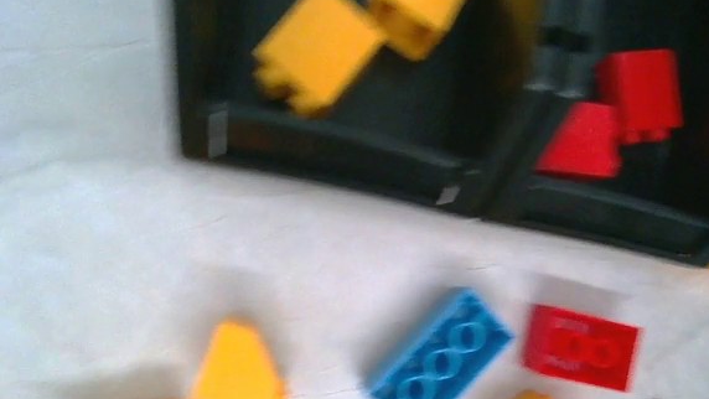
What does the red lego @ <583, 348> measure across?
roughly 0.031 m

In this picture, how far from the camera is the yellow brick @ <326, 39>?
roughly 0.185 m

What's the minimum gripper opening that fits around the yellow brick @ <326, 39>?
roughly 0.034 m

I'd like the real length of the red lego @ <583, 348>, please.
roughly 0.051 m

I'd like the distance from the camera to the red lego @ <583, 348>.
roughly 0.227 m

length the yellow brick @ <326, 39> please
roughly 0.049 m

